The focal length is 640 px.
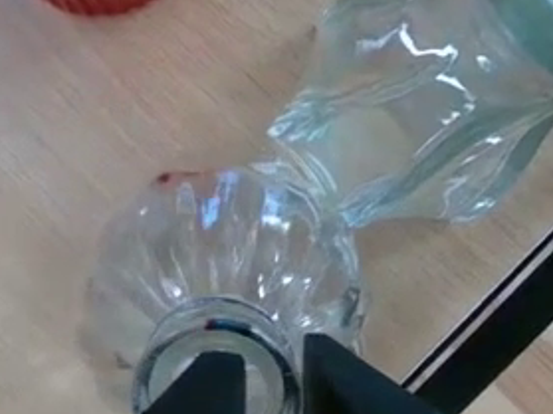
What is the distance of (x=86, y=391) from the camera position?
0.578ft

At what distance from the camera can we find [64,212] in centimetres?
17.7

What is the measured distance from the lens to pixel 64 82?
178mm

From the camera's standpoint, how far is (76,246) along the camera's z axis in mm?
177

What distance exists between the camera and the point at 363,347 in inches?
7.04

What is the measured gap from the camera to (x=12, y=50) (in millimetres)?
178

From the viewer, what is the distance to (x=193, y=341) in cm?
11.9

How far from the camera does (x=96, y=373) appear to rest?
6.94 inches

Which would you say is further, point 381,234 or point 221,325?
point 381,234

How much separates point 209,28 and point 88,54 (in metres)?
0.03

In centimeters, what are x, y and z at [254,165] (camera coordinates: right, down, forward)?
(-0.7, -1.1, 17.9)

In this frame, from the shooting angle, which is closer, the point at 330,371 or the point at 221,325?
the point at 330,371

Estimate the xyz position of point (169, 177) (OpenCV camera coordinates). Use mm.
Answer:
(-30, -8, 178)

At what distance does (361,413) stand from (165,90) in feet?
0.41

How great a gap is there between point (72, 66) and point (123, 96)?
0.02 meters

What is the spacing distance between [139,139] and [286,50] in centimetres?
4.7
